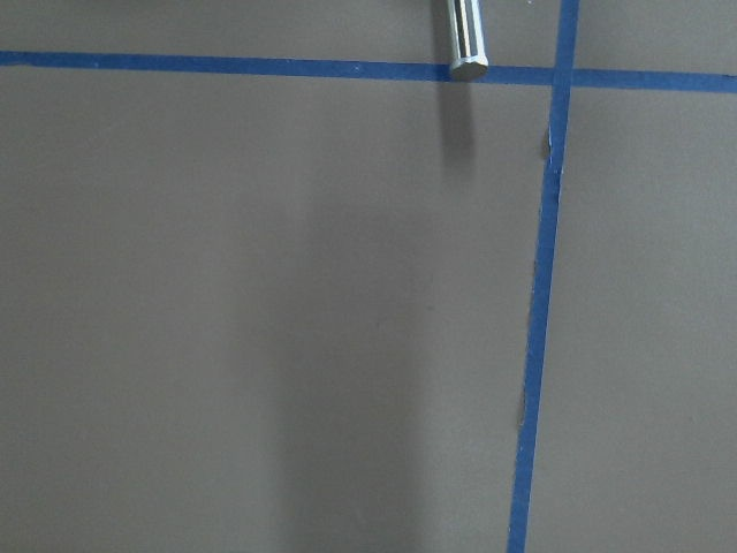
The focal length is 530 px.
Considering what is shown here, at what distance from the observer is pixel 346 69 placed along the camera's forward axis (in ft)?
1.041

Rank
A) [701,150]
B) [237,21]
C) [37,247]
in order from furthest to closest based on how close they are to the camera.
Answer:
[37,247] > [237,21] > [701,150]

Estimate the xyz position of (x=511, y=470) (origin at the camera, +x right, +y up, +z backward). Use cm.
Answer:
(8.3, -11.5, -31.3)

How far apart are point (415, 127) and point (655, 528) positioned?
0.269 meters

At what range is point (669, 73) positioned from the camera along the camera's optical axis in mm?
293

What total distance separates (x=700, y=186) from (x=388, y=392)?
21.1cm

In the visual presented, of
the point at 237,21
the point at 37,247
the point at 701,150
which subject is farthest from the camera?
the point at 37,247

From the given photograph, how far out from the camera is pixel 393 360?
0.320 m

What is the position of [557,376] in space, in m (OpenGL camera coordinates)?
(0.109, -0.059, -0.308)

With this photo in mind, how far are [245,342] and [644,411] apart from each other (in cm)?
23.8

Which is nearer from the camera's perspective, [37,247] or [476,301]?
[476,301]

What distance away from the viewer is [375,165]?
317 mm

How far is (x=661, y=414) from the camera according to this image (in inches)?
11.83

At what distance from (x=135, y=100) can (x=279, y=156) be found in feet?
0.332

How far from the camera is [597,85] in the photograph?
0.981ft

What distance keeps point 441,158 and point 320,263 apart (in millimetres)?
95

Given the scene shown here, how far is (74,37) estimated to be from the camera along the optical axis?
0.341 m

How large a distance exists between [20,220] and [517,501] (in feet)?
1.188

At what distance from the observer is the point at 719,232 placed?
0.293 meters

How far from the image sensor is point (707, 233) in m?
0.294

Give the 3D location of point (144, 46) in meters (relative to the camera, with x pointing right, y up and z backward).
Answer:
(-0.142, 0.144, -0.335)

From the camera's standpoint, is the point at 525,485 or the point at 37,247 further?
the point at 37,247

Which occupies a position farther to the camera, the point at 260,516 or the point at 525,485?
the point at 260,516
